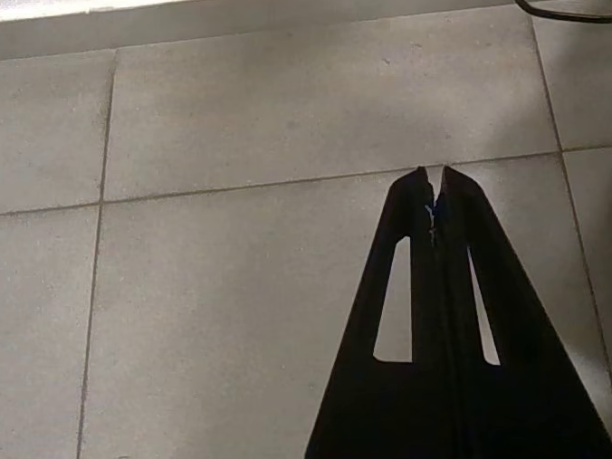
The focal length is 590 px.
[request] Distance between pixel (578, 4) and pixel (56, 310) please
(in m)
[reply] approx 0.768 meters
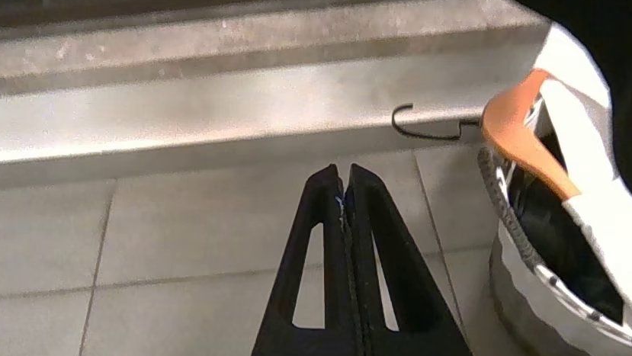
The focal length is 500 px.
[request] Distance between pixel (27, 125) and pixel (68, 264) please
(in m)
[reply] approx 0.248 meters
